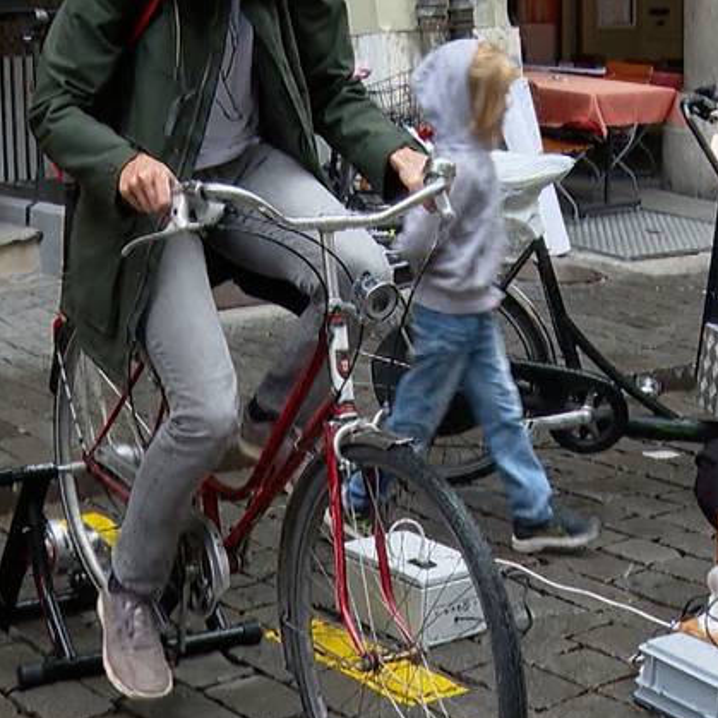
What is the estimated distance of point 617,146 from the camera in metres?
12.1

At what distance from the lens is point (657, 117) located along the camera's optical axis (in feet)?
37.8

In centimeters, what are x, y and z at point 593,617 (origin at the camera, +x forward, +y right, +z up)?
(439, 59, -65)

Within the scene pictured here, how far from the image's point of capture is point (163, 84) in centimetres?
340

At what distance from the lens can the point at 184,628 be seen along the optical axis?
3767 mm

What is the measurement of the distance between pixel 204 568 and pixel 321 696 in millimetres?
483

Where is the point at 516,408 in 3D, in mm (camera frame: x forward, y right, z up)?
(4919, 447, -141)

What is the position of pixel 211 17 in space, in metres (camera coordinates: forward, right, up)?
(3.36, -0.29, 0.66)

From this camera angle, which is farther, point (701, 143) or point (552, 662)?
point (701, 143)

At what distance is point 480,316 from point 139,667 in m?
1.62

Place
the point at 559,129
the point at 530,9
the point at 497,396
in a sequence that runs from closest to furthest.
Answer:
the point at 497,396 → the point at 559,129 → the point at 530,9

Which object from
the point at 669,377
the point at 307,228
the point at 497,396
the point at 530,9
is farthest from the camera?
the point at 530,9

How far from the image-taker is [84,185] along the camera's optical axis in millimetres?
3343

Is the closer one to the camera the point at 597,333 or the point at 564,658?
the point at 564,658

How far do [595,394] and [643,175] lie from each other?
8.10 meters

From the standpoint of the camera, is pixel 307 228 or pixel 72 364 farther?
pixel 72 364

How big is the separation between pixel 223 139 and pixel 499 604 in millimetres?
1241

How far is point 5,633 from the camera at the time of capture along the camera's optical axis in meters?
4.32

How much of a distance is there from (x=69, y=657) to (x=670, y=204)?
27.9ft

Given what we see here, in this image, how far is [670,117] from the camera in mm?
11881

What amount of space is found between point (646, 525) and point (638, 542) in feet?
0.59

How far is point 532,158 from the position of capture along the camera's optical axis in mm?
5281

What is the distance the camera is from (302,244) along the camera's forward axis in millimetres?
3395
